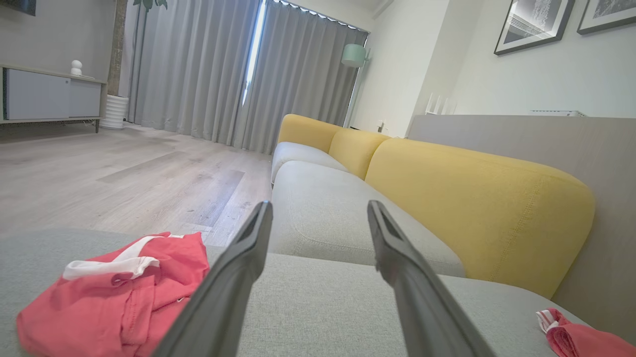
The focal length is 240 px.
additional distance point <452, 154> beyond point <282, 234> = 0.32 metres
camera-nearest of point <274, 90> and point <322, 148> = Point <322, 148>
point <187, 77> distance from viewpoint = 3.18 metres
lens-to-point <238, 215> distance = 1.38 metres
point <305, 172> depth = 1.22 metres
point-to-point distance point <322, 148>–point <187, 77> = 2.09 metres
